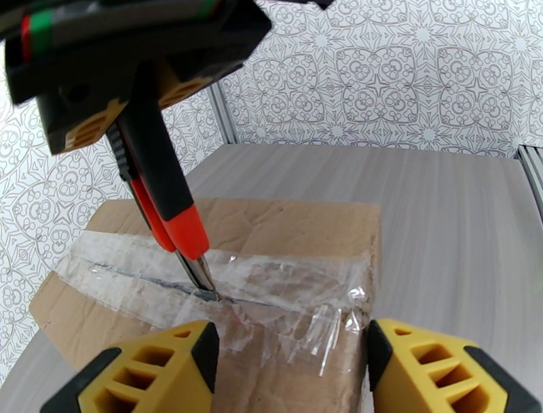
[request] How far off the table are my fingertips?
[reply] To bring its tips level with the table, the hand must descend 6.7 inches.
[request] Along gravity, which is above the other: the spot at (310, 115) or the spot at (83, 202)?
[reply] Of the spot at (310, 115) and the spot at (83, 202), the spot at (83, 202) is higher.
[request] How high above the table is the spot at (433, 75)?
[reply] Measured up from the table, the spot at (433, 75) is at 5.2 inches.
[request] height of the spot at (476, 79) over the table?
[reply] Measured up from the table, the spot at (476, 79) is at 5.1 inches.
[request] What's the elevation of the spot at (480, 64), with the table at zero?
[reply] Measured up from the table, the spot at (480, 64) is at 6.4 inches.
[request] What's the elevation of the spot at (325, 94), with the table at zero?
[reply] The spot at (325, 94) is 3.6 inches above the table.
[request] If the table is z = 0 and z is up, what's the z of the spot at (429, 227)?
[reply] Relative to the table, the height of the spot at (429, 227) is 0.0 inches.
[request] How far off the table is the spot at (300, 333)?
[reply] Measured up from the table, the spot at (300, 333) is at 6.4 inches.
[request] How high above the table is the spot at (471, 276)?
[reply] Relative to the table, the height of the spot at (471, 276) is 0.0 inches.
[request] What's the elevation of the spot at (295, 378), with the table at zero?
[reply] The spot at (295, 378) is 6.2 inches above the table.
